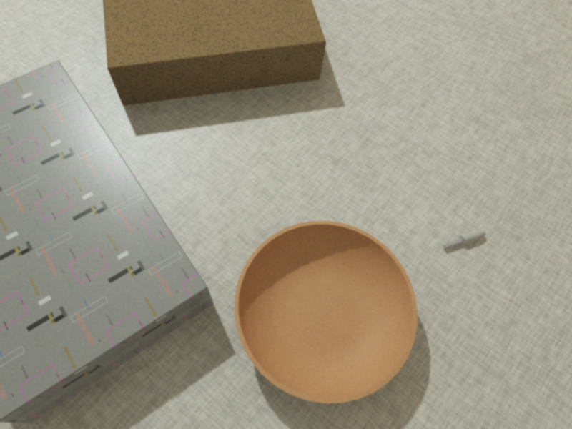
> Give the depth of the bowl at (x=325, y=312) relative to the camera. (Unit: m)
Around 0.349 m.
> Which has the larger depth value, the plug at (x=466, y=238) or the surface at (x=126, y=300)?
The plug at (x=466, y=238).
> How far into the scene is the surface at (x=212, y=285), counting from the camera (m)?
Around 0.357 m.
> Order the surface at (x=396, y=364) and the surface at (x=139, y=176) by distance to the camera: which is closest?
The surface at (x=396, y=364).
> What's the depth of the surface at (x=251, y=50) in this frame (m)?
Around 0.401 m.
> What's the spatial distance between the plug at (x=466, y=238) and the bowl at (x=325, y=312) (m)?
Around 0.137 m.
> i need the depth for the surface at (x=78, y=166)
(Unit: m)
Around 0.345 m.
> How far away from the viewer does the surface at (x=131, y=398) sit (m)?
Around 0.319 m.
